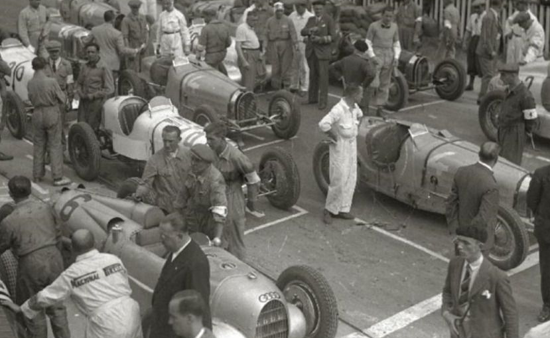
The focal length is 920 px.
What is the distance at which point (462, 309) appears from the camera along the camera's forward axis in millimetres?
6987

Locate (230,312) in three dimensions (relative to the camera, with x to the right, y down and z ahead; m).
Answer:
(-0.38, 1.22, 7.82)

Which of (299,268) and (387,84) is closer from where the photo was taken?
(299,268)

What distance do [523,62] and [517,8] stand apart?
129 cm

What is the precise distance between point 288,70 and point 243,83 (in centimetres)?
113

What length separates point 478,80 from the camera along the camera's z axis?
1903cm

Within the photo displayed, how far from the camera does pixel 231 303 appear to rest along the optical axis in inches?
309

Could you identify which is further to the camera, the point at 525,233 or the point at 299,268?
the point at 525,233

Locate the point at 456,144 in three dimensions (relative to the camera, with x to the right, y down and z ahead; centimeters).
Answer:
(229, -31, 1170)

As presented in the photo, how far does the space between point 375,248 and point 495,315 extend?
410 centimetres

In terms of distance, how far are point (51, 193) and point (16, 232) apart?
12.6ft

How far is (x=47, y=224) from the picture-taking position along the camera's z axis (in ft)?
27.3

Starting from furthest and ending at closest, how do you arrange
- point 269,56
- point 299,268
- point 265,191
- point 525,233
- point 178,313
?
point 269,56 > point 265,191 > point 525,233 > point 299,268 > point 178,313

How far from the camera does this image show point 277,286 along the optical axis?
8450mm

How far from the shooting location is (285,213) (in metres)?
12.0

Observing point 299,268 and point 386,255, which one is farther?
point 386,255

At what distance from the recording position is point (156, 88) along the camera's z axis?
15.4m

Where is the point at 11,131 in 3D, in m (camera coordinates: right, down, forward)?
(-4.30, -0.62, 14.89)

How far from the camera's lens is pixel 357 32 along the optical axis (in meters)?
19.3

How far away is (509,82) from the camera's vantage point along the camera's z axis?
11.8 meters

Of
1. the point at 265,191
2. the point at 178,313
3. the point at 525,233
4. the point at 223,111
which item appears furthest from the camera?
the point at 223,111

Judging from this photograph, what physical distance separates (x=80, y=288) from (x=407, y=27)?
12.7 metres

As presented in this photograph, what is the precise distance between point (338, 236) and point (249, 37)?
5859mm
